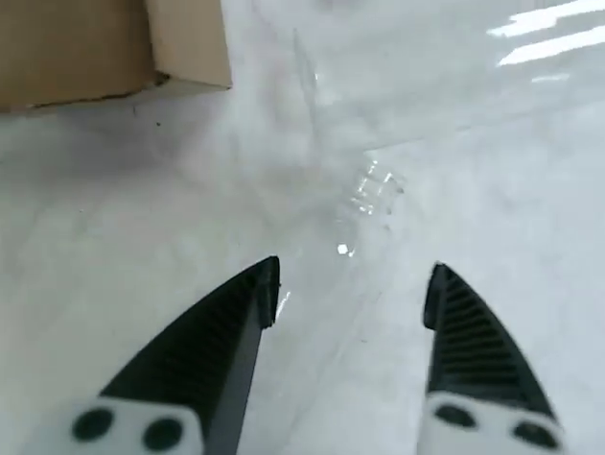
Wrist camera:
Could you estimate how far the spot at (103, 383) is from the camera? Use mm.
roughly 191 millimeters
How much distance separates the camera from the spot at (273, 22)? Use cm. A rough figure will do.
roughly 15 centimeters
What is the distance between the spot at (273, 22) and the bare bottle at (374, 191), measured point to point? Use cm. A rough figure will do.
roughly 7 centimeters
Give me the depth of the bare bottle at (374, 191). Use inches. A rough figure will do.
roughly 6 inches
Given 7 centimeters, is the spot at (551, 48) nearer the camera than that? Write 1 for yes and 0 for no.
0
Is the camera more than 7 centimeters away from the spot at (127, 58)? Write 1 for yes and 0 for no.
1
